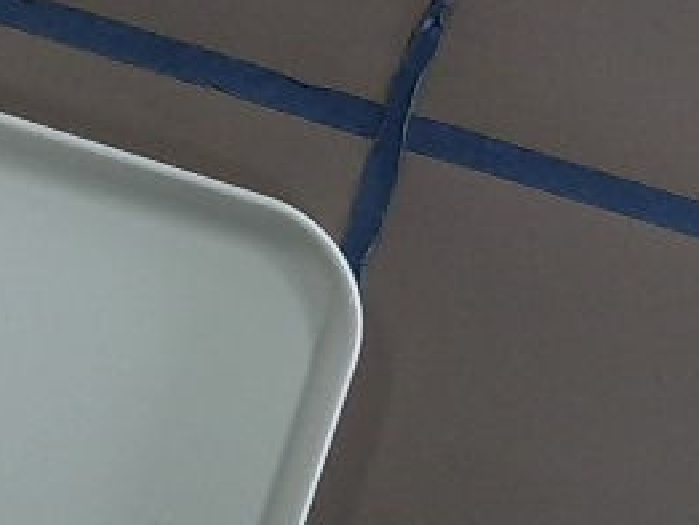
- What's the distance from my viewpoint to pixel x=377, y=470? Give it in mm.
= 333
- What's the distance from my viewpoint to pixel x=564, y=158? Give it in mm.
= 337
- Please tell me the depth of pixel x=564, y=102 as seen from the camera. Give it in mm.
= 337
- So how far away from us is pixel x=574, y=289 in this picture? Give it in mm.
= 337
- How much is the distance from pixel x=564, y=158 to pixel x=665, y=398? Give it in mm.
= 72
